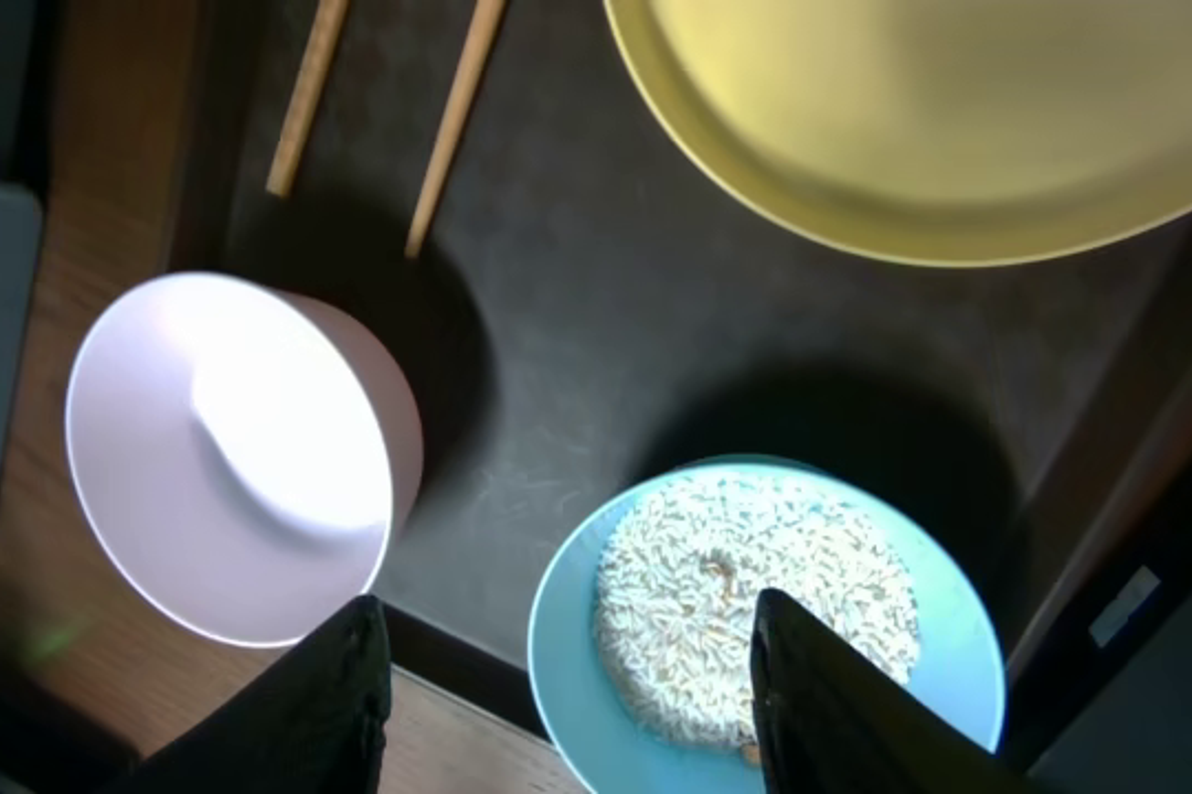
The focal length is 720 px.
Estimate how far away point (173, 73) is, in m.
0.250
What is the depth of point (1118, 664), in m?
0.177
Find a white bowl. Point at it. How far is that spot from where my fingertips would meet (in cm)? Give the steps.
Where the fingertips would meet: pixel (555, 656), depth: about 9.5 cm
White bowl: pixel (246, 420), depth: about 26.2 cm
Forward = object depth - fingertip depth = 26.2 - 9.5 = 16.7 cm
Right of the fingertips: about -11.3 cm
Down from the fingertips: about -2.5 cm
Straight-line distance = sqrt(forward^2 + right^2 + down^2) = sqrt(16.7^2 + (-11.3)^2 + (-2.5)^2) = 20.3 cm
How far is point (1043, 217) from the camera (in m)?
0.180
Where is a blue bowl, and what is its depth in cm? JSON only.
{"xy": [619, 757], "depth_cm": 21.7}
